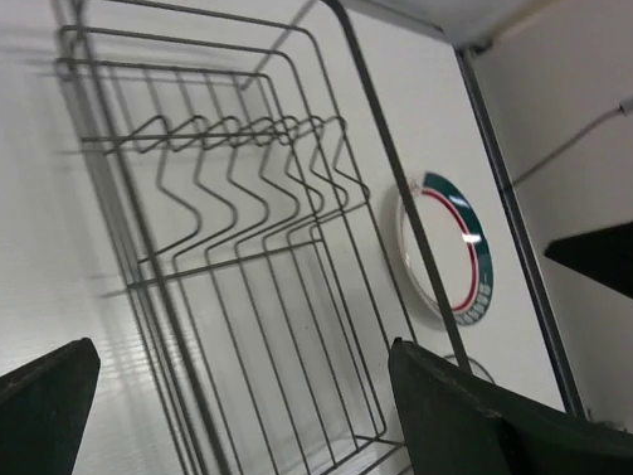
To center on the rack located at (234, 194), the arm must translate left.
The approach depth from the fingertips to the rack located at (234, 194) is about 27.1 centimeters.
